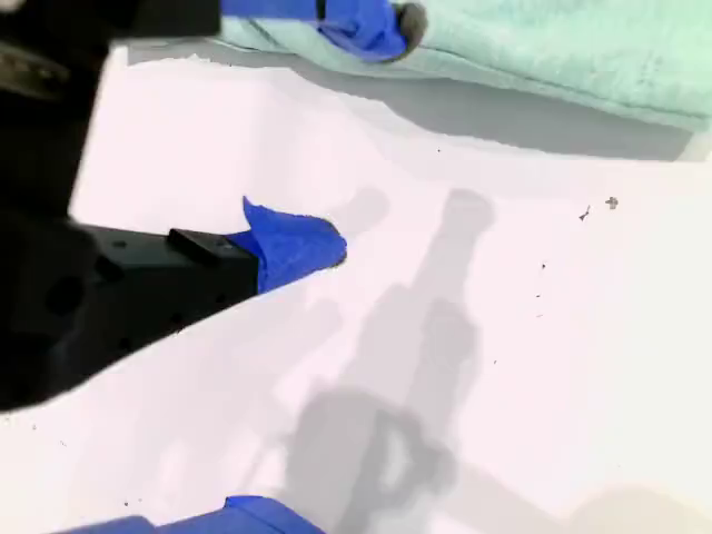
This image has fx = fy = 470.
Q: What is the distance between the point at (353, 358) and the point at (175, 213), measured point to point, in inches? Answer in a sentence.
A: The direct distance between the point at (353, 358) and the point at (175, 213) works out to 5.6 in.
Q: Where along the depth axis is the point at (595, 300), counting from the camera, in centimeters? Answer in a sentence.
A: The distance between the lens and the point at (595, 300) is 13.9 cm.
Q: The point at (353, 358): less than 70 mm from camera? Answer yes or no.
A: no
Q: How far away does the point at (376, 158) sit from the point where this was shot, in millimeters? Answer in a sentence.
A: From the lens, the point at (376, 158) is about 200 mm away.
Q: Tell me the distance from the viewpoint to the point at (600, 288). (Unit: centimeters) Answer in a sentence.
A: The point at (600, 288) has a depth from the camera of 13.9 cm.
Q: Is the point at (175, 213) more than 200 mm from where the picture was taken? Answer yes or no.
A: yes
